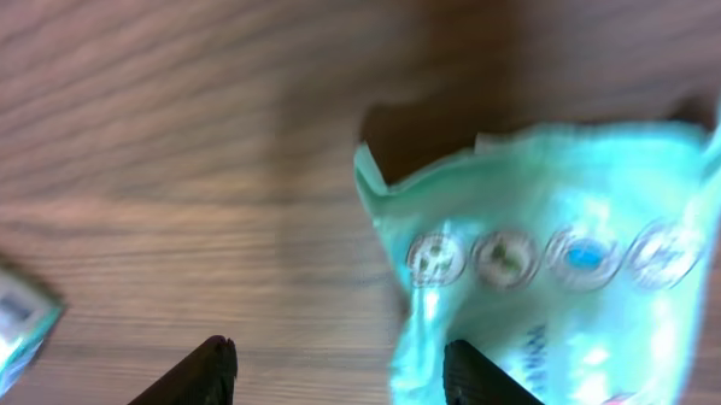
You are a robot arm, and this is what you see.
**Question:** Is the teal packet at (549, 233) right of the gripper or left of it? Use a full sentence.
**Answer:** Measured against the claw, the teal packet at (549, 233) lies right.

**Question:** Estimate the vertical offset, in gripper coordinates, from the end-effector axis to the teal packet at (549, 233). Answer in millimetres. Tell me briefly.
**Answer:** Go 31 millimetres up.

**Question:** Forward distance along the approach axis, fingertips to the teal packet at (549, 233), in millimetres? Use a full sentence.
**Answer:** Counting only the direction the gripper points, the teal packet at (549, 233) is ahead of the jaw tips by 7 millimetres.

